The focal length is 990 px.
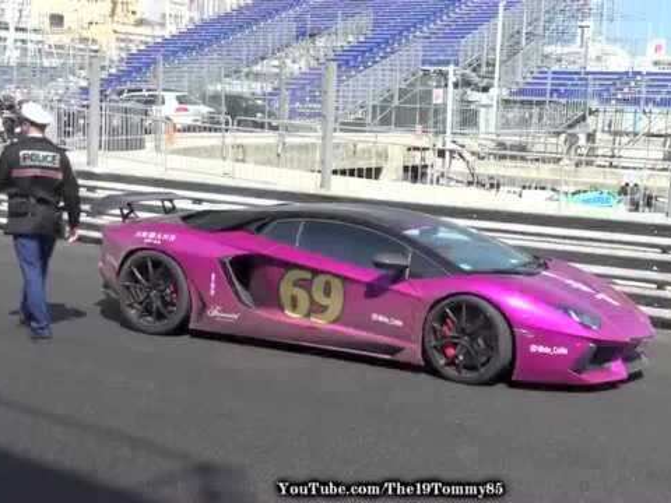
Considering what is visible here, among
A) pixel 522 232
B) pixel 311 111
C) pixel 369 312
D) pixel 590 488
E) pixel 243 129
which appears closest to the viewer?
pixel 590 488

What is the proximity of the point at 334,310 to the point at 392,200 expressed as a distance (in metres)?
3.23

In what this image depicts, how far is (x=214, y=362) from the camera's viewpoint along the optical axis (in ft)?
21.8

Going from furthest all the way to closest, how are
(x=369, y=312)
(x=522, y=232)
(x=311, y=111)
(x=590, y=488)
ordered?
1. (x=311, y=111)
2. (x=522, y=232)
3. (x=369, y=312)
4. (x=590, y=488)

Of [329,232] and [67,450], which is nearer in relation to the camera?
[67,450]

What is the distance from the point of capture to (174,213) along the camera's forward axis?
28.4ft

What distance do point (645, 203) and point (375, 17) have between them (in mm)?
25008

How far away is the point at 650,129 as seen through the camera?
85.9 ft

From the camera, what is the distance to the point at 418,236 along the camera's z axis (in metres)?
6.71

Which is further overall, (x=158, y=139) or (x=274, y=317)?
(x=158, y=139)

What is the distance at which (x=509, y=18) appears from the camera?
3352cm

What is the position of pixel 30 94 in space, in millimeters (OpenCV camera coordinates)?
(-7378, -3801, 24225)

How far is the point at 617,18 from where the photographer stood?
3434 cm

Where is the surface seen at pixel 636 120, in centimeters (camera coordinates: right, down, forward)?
(810, -352, 2645)

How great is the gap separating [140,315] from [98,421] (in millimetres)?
2168

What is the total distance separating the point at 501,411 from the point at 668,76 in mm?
26089

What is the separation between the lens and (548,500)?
436 centimetres

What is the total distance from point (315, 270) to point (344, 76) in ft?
80.3

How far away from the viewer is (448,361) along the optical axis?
6.30 meters

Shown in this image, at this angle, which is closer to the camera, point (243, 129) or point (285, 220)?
point (285, 220)

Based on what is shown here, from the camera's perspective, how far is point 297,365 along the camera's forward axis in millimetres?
6652

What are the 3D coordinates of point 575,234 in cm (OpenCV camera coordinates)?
(216, -16, 888)

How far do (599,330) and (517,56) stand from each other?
27499 mm
